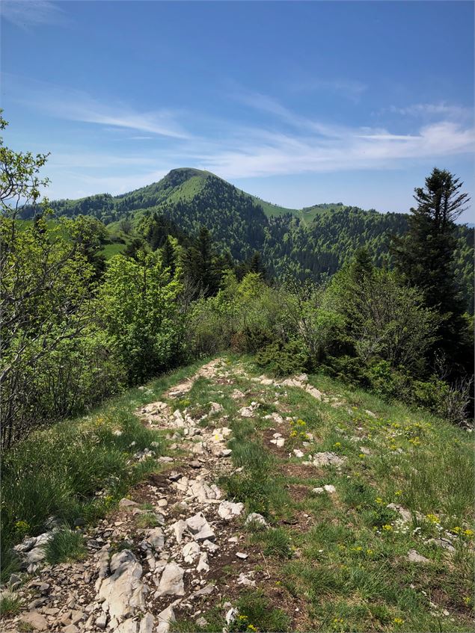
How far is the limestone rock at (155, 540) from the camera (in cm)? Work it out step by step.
Edges: (156, 527), (156, 551)
True span ≈ 36.0 cm
Span in pixels = 551 − 527 = 24 px
Focal length ≈ 330 px
Depth = focal length × true span / span in pixels = 330 × 36.0 / 24 = 495.0 cm
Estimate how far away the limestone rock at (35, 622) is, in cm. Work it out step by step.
Edges: (24, 613), (48, 629)
True span ≈ 31.1 cm
Span in pixels = √((48 − 24)² + (629 − 613)²) = 29 px
Depth = focal length × true span / span in pixels = 330 × 31.1 / 29 = 353.9 cm
